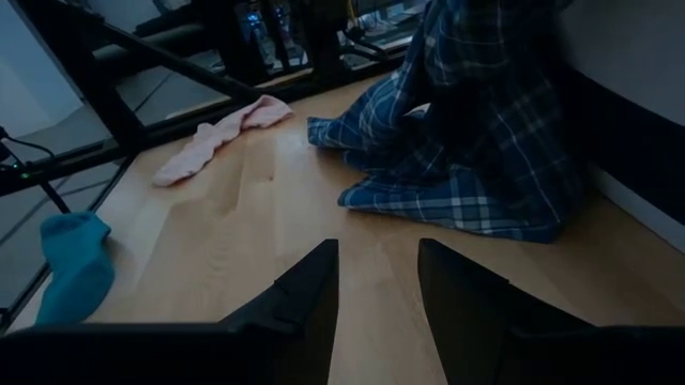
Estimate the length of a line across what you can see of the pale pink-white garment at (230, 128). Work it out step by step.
Actual size ≈ 21.2 cm
Endpoints: (155, 174), (278, 100)
Apparent size = √((278 − 155)² + (174 − 100)²) = 144 px
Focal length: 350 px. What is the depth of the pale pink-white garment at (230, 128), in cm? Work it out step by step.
Distance = focal length × actual size ÷ apparent size = 350 × 21.2 ÷ 144 = 51.5 cm
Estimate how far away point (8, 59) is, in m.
3.36
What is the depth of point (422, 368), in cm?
18.6
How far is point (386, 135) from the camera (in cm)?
28.1
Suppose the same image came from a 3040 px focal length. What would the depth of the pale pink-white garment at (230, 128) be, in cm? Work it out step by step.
Distance = focal length × actual size ÷ apparent size = 3040 × 21.2 ÷ 144 = 447.6 cm
